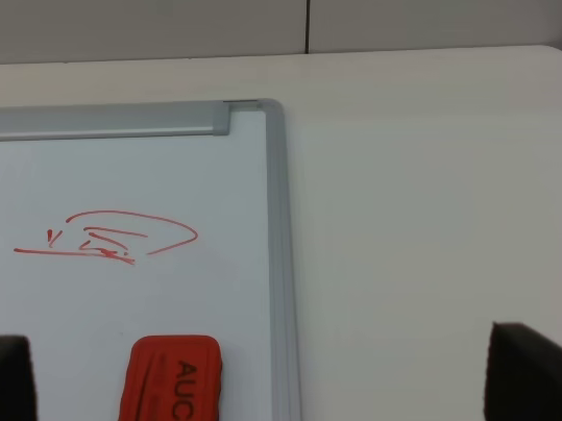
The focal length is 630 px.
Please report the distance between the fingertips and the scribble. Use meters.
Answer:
approximately 0.377 meters
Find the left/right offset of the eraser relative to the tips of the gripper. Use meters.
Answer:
0.040 meters to the left
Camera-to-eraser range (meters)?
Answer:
approximately 0.383 meters
